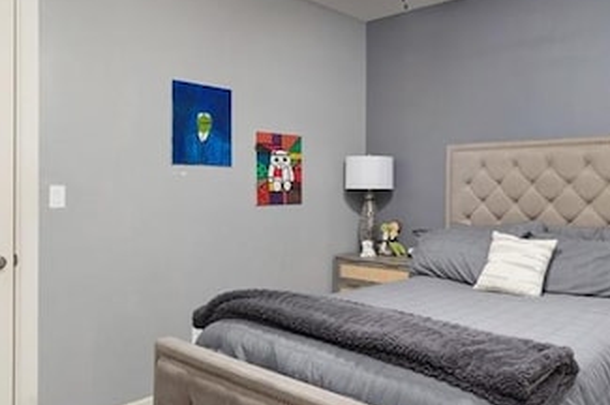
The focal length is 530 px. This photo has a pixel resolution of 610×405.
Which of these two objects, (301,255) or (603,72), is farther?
(301,255)

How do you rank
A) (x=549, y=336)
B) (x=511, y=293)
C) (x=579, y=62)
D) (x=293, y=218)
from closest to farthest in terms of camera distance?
(x=549, y=336)
(x=511, y=293)
(x=579, y=62)
(x=293, y=218)

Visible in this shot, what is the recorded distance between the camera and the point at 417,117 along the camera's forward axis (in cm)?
420

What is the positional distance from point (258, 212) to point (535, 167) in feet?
6.32

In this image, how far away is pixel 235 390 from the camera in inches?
75.7

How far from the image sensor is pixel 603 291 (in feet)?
7.99

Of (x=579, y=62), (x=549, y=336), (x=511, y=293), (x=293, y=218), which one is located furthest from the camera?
(x=293, y=218)

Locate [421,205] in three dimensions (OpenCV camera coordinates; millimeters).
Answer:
(951, 22, 4200)

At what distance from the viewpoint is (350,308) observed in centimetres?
214

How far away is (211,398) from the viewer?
201 cm

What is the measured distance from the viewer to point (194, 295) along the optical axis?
3.55 m

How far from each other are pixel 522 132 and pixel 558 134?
0.26 meters

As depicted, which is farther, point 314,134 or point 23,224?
point 314,134

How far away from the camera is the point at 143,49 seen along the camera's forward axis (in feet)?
10.9

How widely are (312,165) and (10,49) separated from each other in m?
2.01

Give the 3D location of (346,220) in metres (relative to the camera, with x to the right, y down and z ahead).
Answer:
(0.37, 0.15, 4.45)

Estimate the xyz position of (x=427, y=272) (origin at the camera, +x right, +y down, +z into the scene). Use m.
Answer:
(0.78, 0.44, 3.30)

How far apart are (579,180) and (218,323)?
2.25 metres

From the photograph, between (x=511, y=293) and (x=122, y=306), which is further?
(x=122, y=306)

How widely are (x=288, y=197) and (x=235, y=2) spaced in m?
1.38

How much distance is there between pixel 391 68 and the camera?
4403 millimetres

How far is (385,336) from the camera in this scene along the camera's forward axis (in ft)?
5.68

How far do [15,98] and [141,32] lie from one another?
2.49ft
